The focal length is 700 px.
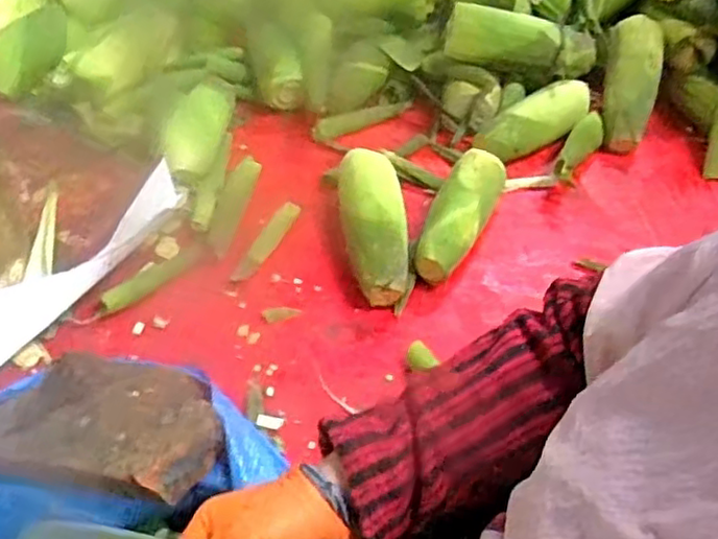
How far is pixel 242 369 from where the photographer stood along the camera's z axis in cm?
71.9

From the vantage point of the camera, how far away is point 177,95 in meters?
0.963

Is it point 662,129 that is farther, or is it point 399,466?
point 662,129

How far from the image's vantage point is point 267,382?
705 mm

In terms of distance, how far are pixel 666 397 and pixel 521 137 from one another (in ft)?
2.262

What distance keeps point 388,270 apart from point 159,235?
27.9 cm

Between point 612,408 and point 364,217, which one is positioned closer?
point 612,408

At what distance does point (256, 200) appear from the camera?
0.877 m

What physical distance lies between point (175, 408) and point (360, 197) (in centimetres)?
30.8

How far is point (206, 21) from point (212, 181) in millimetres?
448

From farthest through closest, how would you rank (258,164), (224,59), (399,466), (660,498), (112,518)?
(224,59)
(258,164)
(112,518)
(399,466)
(660,498)

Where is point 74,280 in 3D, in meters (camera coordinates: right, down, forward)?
(-0.291, 0.011, 0.734)

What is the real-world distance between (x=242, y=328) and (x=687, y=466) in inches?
22.23

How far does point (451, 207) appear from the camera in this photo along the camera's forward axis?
78.9 centimetres

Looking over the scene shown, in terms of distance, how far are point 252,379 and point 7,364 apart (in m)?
0.237

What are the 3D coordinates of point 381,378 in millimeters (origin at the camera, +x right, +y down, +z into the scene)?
(23, 111, 709)

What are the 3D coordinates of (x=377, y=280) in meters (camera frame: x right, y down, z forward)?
(0.020, 0.012, 0.743)

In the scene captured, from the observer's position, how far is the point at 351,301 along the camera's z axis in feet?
2.565

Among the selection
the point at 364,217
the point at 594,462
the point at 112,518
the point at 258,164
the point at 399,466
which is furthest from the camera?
the point at 258,164

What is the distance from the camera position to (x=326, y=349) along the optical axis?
732 mm

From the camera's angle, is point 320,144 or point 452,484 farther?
point 320,144

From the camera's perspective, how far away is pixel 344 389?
0.700 m

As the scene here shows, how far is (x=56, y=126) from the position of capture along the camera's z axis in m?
0.946
